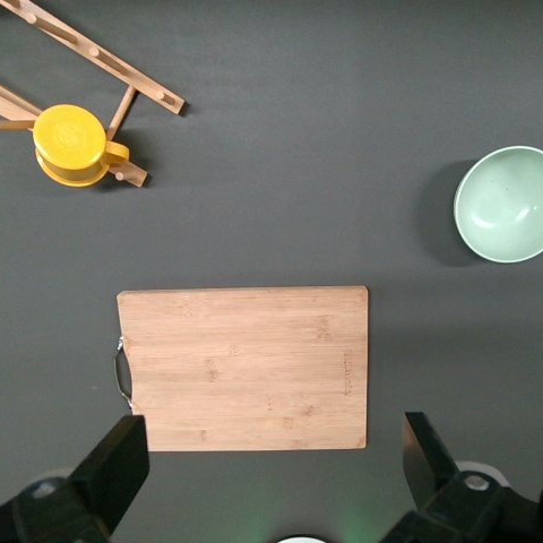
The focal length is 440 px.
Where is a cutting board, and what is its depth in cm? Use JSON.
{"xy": [239, 368], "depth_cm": 59.4}
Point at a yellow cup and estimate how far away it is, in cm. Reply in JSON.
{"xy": [76, 153], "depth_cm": 44.3}
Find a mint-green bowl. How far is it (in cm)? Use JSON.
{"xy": [513, 198], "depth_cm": 54.0}
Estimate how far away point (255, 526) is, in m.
0.667
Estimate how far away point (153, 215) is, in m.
0.560
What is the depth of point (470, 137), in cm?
53.5
